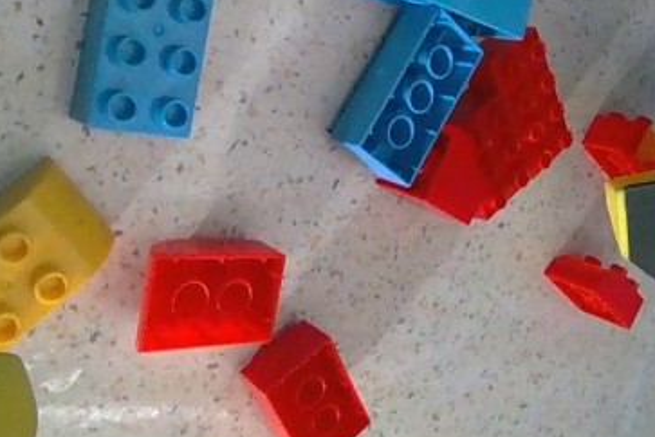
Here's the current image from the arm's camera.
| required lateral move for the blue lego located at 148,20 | Left. |
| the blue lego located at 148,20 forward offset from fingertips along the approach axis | 5 in. |
